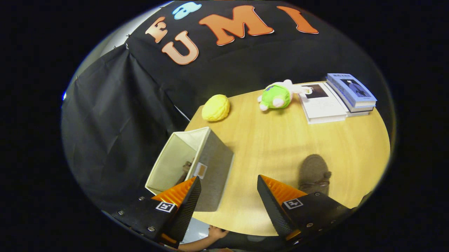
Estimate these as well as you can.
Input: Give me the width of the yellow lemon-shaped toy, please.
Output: roughly 5.7 inches
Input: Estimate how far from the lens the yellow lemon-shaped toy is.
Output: roughly 22.6 inches
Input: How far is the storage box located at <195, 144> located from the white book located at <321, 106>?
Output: roughly 20.1 inches
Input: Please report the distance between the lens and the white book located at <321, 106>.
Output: roughly 12.7 inches
